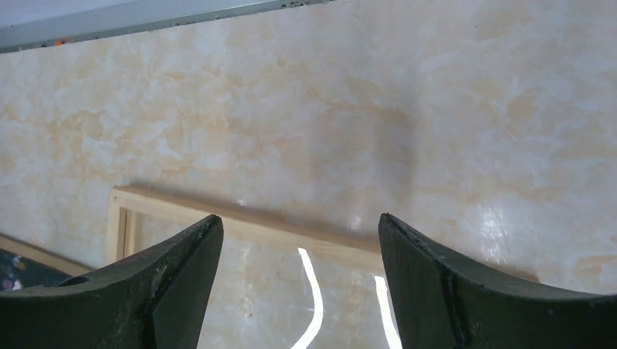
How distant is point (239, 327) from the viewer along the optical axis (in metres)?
0.268

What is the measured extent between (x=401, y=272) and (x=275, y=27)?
20.4cm

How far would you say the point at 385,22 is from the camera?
21.5 cm

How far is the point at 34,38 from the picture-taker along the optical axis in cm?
32.3

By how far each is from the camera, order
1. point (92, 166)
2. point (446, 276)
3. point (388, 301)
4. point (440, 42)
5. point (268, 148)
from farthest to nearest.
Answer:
point (92, 166)
point (268, 148)
point (388, 301)
point (440, 42)
point (446, 276)

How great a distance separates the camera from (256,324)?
0.861ft

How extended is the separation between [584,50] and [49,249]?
49.3 cm

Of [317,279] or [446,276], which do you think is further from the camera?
[317,279]

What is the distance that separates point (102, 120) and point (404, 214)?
0.289 metres

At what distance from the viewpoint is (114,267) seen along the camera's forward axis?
0.277ft

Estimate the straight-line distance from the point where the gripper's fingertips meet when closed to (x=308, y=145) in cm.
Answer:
9.9

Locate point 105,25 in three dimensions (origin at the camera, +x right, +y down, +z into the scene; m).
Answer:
(-0.192, -0.143, 0.294)

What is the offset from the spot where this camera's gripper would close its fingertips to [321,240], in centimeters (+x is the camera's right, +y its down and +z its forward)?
(1.3, 2.4, 7.0)

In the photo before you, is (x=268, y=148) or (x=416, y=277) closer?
(x=416, y=277)

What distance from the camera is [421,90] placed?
0.211m

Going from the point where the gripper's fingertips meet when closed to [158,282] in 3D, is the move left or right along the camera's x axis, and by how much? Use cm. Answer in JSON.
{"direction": "left", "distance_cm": 3.6}

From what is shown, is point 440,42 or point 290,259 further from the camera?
point 290,259

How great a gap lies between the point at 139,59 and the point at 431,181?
0.270 metres

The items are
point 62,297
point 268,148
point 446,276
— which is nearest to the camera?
point 62,297

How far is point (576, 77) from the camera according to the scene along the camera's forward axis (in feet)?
0.601

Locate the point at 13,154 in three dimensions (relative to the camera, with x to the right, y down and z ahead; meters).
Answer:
(-0.327, -0.024, 0.344)

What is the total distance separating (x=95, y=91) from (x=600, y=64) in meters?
0.394

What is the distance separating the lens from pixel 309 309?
0.808ft

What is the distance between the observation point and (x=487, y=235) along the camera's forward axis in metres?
0.202

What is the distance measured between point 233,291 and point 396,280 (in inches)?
7.24

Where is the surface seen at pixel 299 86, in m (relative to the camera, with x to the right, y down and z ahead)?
(-0.007, -0.068, 0.237)

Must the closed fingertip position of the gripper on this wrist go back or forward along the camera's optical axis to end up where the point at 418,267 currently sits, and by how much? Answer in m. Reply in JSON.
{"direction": "back", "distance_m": 0.051}
